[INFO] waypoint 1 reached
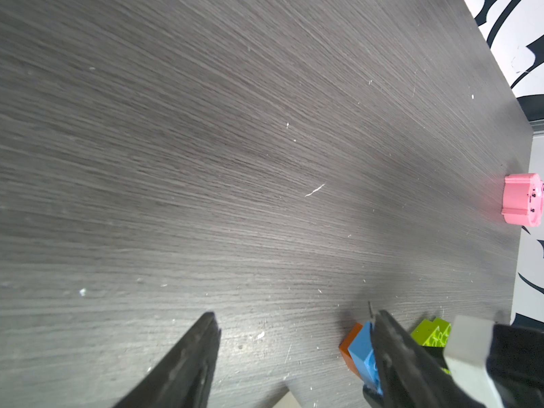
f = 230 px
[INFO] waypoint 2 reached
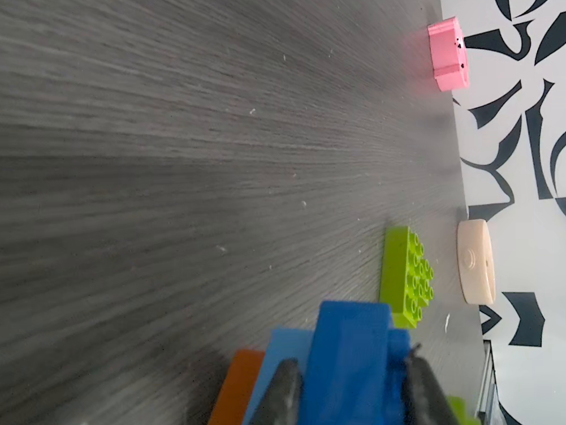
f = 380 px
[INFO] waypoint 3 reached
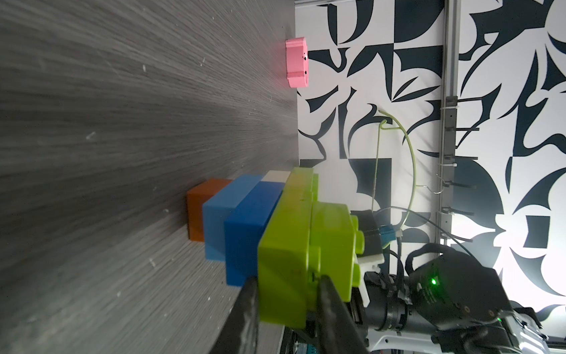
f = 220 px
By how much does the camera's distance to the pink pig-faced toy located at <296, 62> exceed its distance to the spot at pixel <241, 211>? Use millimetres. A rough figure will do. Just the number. 371
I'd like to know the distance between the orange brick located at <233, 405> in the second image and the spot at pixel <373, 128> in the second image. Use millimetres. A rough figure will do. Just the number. 215
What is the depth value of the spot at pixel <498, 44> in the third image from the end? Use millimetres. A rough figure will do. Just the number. 399
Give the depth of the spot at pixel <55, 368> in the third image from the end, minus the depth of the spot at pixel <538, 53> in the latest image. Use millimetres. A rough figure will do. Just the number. -458
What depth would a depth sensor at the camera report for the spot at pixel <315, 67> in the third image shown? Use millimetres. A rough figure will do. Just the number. 698
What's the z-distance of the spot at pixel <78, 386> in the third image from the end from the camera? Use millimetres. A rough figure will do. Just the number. 129
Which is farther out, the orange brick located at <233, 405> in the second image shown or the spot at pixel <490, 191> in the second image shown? spot at pixel <490, 191> in the second image shown
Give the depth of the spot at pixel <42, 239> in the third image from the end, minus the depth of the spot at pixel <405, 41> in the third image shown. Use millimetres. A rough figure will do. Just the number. -522
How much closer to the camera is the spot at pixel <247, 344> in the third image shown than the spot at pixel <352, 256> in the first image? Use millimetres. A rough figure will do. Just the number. 154
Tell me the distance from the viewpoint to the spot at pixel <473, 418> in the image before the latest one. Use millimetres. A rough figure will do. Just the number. 524
